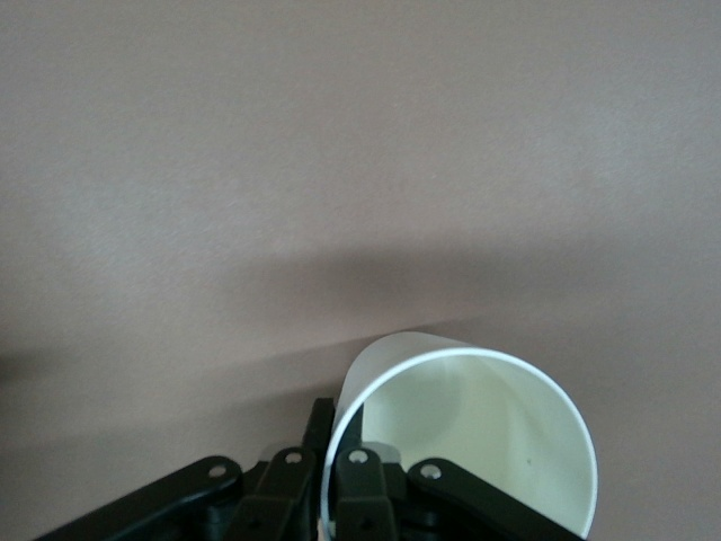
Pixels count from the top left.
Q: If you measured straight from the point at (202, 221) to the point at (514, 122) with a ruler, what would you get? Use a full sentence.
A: The distance from the point at (202, 221) to the point at (514, 122) is 14.9cm.
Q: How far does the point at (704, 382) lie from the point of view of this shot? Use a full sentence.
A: Relative to the camera, the point at (704, 382) sits at a depth of 21.8cm.
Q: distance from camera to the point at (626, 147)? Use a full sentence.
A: In camera coordinates, the point at (626, 147) has a depth of 20.8cm.
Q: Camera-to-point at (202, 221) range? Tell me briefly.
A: The scene depth at the point at (202, 221) is 19.0cm.
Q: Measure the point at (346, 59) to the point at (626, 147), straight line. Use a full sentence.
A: A string stretched from the point at (346, 59) to the point at (626, 147) would measure 13.9cm.
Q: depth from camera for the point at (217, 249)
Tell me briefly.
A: From the lens, the point at (217, 249) is about 19.1cm away.
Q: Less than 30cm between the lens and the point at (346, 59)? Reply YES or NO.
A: YES
